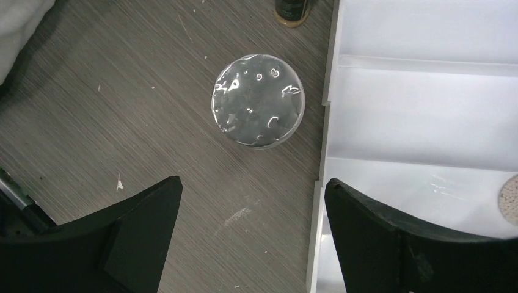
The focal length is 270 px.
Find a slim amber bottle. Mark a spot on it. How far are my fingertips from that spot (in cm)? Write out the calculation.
Where the fingertips would meet: at (250, 181), depth ~ 14.9 cm
Slim amber bottle: at (297, 13), depth ~ 26.4 cm
Ahead = object depth - fingertip depth = 26.4 - 14.9 = 11.5 cm
Right of the fingertips ~ 4.5 cm
Down from the fingertips ~ -15.5 cm
Total distance = sqrt(ahead**2 + right**2 + down**2) = sqrt(11.5**2 + 4.5**2 + (-15.5)**2) = 19.8 cm
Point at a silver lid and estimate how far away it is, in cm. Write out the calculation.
Pixel: (258, 104)
Opposite edges: (247, 145), (269, 55)
Apparent size = sqrt((269 - 247)**2 + (145 - 55)**2) = 93 px
True size ~ 5.5 cm
Distance = focal length * true size / apparent size = 270 * 5.5 / 93 = 16.0 cm
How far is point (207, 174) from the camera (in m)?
0.32
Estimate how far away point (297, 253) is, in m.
0.31
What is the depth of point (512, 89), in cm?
27.7
